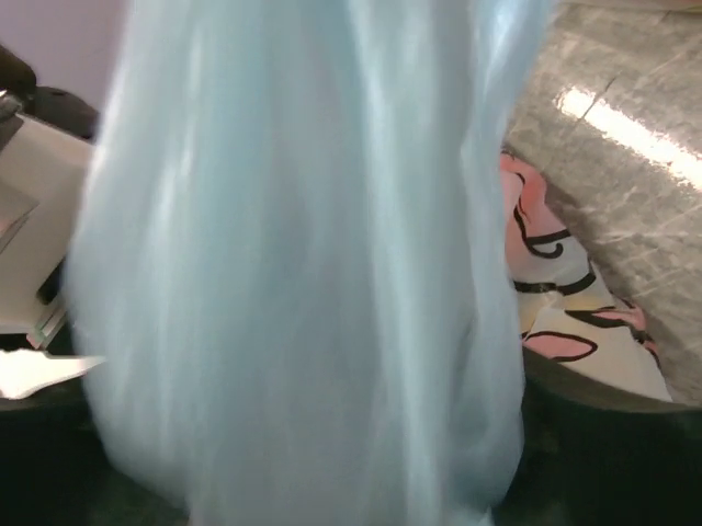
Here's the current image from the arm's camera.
**Question:** Is the spot at x=29, y=34 set back farther from the camera than the spot at x=682, y=58? Answer yes or no.
**Answer:** yes

**Question:** Which one is farther, camera-wise: the spot at x=566, y=197 or the spot at x=659, y=256?
**Answer:** the spot at x=566, y=197

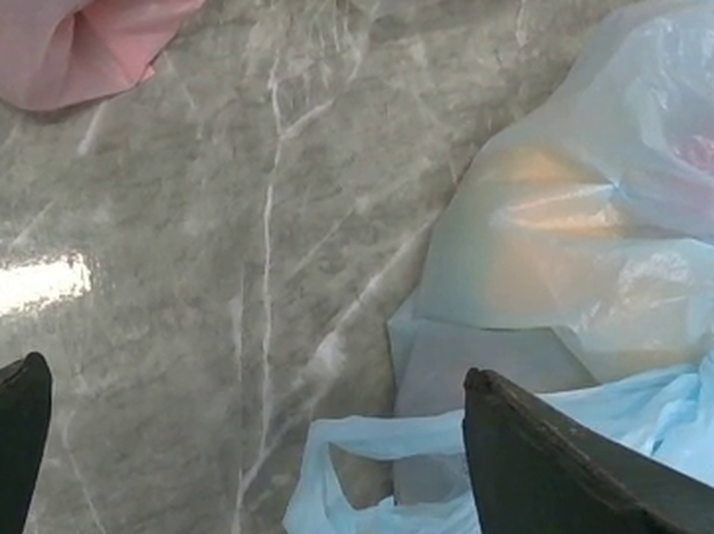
**Question:** Is the spot at x=631, y=267 set back farther from the camera than the spot at x=153, y=392? Answer yes or no.
**Answer:** no

**Question:** Which one is farther, camera-wise: the spot at x=84, y=497 or the spot at x=380, y=109?
**Answer:** the spot at x=380, y=109

